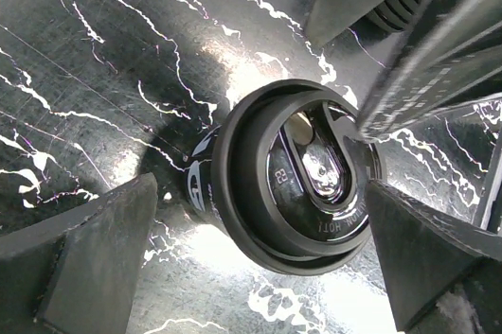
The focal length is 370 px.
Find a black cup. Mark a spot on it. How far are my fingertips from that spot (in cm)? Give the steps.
Where the fingertips would meet: pixel (262, 187), depth: about 14.9 cm
Black cup: pixel (277, 176), depth: about 14.5 cm
Forward = object depth - fingertip depth = 14.5 - 14.9 = -0.4 cm
Right of the fingertips: about 0.6 cm
Down from the fingertips: about -0.5 cm
Straight-line distance = sqrt(forward^2 + right^2 + down^2) = sqrt((-0.4)^2 + 0.6^2 + (-0.5)^2) = 0.9 cm
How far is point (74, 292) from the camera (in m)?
0.085
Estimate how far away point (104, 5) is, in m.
0.227
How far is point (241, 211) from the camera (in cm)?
14.7
